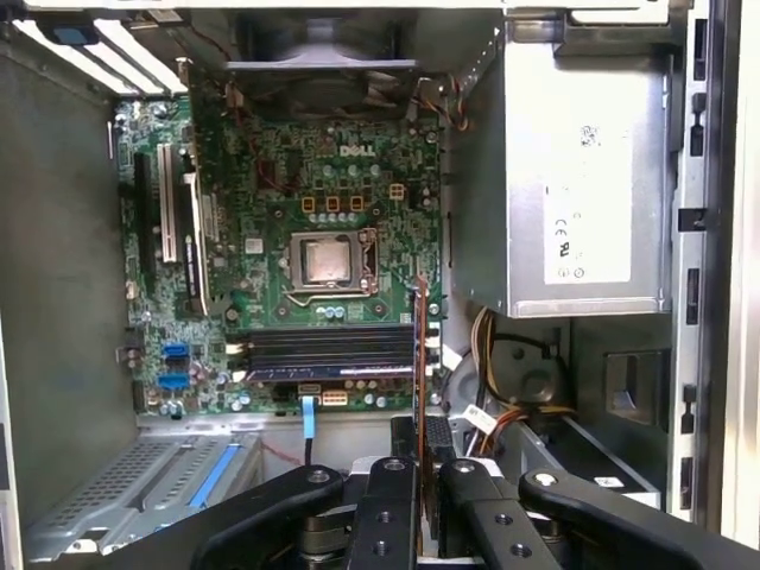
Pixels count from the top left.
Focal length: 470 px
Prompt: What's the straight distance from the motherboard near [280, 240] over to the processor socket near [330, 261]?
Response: 0.042 m

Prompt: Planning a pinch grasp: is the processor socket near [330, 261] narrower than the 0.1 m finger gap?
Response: yes

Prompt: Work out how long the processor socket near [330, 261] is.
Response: 0.067 m

